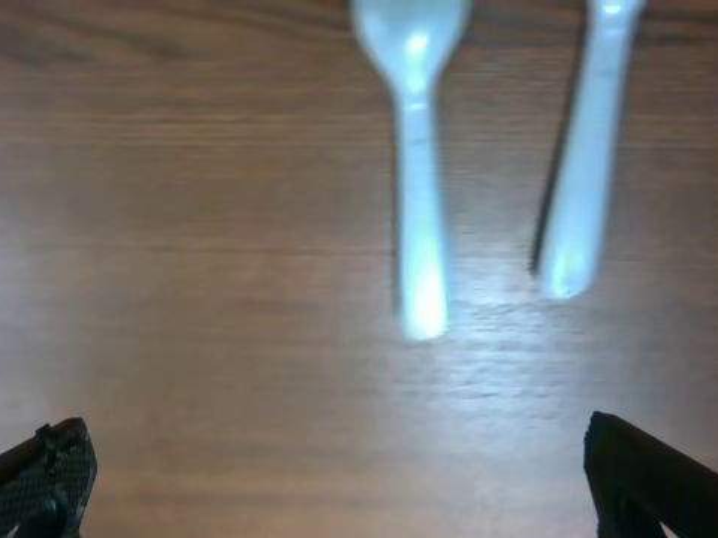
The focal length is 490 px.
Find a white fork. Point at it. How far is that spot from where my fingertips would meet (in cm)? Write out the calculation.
Where the fingertips would meet: pixel (325, 445), depth ≈ 9.5 cm
White fork: pixel (587, 150), depth ≈ 16.9 cm
Ahead = object depth − fingertip depth = 16.9 − 9.5 = 7.4 cm
Right of the fingertips ≈ 9.2 cm
Down from the fingertips ≈ -7.6 cm
Distance = √(ahead² + right² + down²) = √(7.4² + 9.2² + (-7.6)²) = 14.0 cm
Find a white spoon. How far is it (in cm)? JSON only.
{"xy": [413, 165], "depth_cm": 17.7}
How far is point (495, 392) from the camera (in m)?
0.232
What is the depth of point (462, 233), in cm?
19.2
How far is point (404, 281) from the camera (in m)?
0.201
